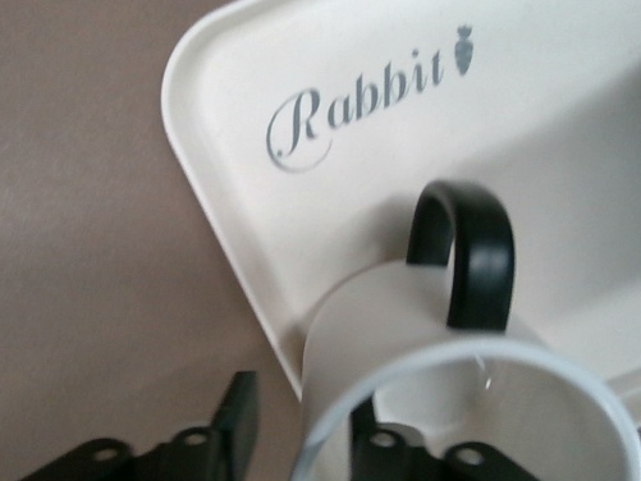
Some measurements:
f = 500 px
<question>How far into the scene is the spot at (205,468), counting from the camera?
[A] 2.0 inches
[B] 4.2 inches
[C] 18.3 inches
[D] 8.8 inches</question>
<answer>[B]</answer>
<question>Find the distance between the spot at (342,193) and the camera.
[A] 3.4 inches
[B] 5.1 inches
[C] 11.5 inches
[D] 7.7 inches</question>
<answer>[D]</answer>
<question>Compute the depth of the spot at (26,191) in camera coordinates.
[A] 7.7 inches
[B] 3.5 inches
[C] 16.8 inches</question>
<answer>[A]</answer>
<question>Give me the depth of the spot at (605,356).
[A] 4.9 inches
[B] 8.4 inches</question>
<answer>[B]</answer>
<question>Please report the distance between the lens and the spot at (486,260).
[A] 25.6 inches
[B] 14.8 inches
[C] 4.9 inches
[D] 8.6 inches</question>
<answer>[C]</answer>
